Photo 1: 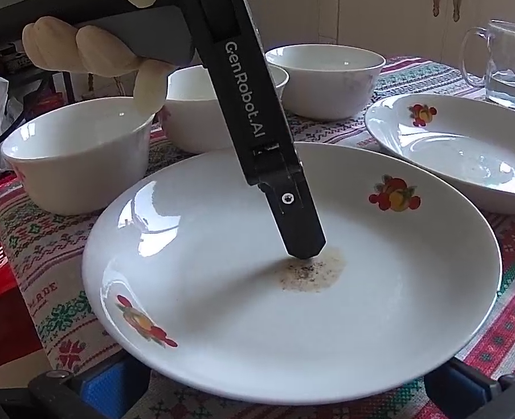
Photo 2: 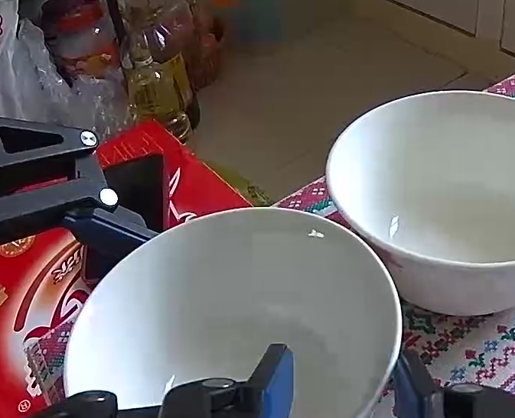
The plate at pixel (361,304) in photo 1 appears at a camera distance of 16.1 centimetres.
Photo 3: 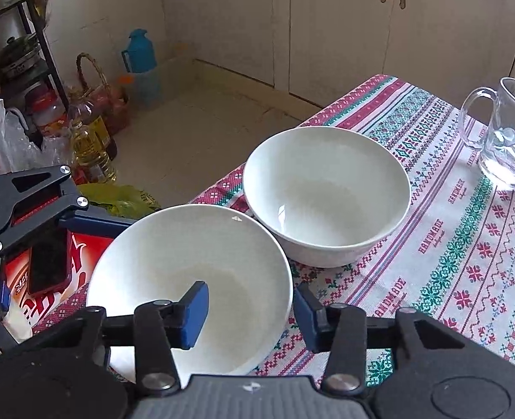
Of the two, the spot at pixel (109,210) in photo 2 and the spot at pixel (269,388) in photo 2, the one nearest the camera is the spot at pixel (269,388) in photo 2.
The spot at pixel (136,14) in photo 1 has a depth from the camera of 17.3 centimetres.
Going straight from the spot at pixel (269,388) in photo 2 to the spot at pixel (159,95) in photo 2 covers 106.9 centimetres.
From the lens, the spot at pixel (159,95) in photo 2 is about 113.0 centimetres away.
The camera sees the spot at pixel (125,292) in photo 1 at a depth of 15.1 centimetres.
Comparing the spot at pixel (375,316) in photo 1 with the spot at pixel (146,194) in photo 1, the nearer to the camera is the spot at pixel (375,316) in photo 1.
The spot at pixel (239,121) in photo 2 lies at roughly 134.4 centimetres from the camera.
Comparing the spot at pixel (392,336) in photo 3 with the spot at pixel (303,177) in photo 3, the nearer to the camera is the spot at pixel (392,336) in photo 3.
